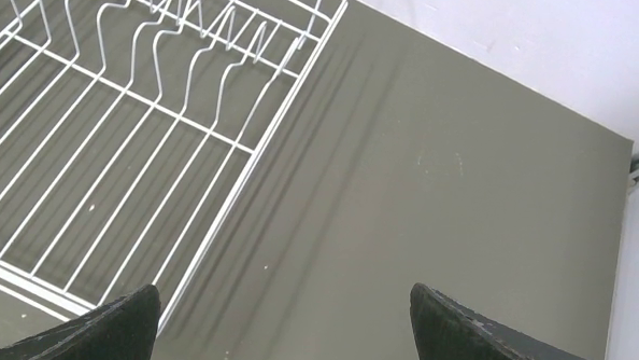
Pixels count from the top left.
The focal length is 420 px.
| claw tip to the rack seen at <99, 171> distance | 313 millimetres |
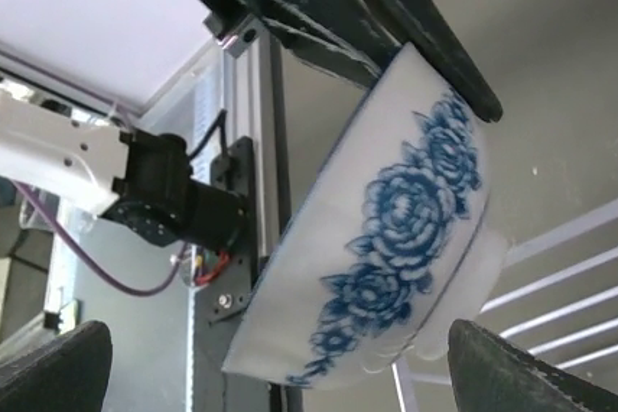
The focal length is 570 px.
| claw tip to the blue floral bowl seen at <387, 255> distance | 35 millimetres |
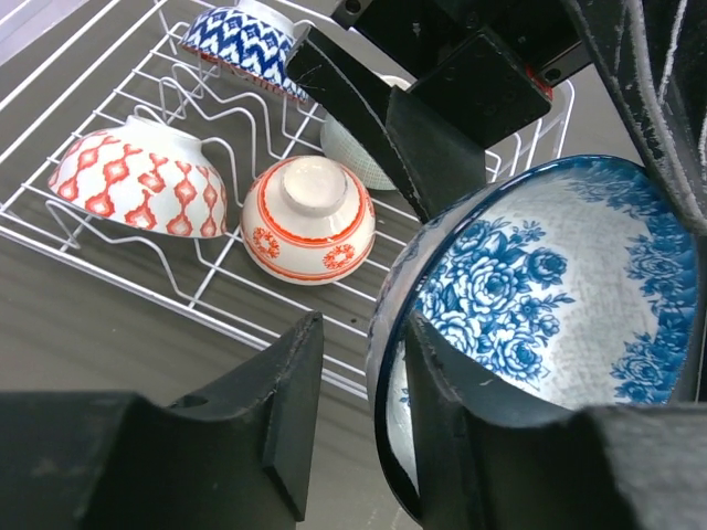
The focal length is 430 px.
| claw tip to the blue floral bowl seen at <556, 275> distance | 77 millimetres |
